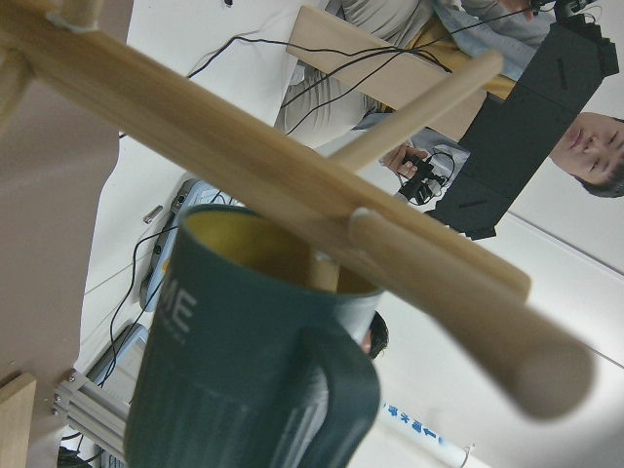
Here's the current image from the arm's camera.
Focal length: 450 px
Where along the depth axis is point <311, 56>, counting from the camera in cm? Format: JSON
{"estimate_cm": 91.2}

distance camera point <578, 34>
In cm, please. Format: JSON
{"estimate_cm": 75.7}

Please tell me the depth of point <565, 255> as seen from the camera. In cm, please. Format: JSON
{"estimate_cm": 225.0}

Compute the depth of point <540, 98> in camera coordinates. In cm, please. Format: JSON
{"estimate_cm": 80.9}

Estimate the extra distance from the camera to point <588, 248> compared with point <62, 179>. In cm, please. Format: JSON
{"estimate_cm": 182.3}

